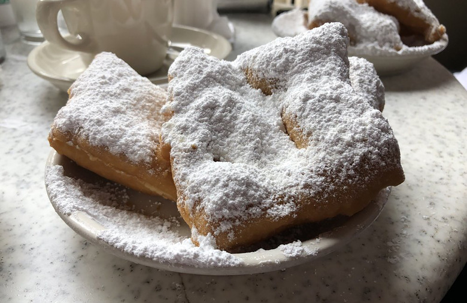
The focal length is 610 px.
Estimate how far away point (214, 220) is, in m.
0.23
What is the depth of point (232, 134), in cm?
26.3
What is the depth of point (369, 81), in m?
0.30
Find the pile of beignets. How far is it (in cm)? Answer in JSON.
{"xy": [240, 135], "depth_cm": 26.1}
